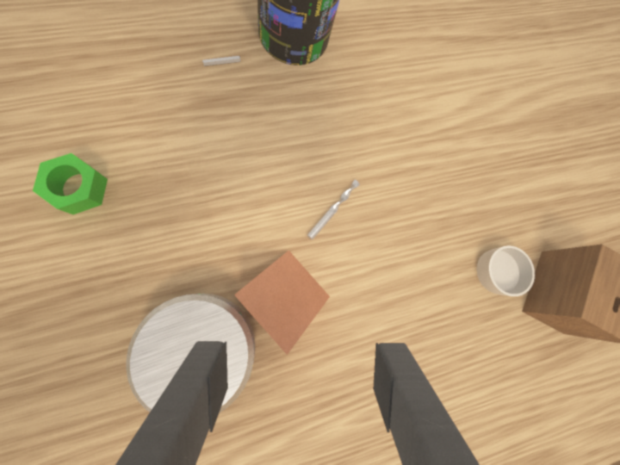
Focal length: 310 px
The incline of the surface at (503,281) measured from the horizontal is 0 deg.
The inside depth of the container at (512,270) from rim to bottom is 1.4 centimeters.
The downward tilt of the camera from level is 77 deg.
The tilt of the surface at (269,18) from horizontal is 90 deg.
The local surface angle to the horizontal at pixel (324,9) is 90 deg.
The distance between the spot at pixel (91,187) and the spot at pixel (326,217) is 18.5 centimeters.
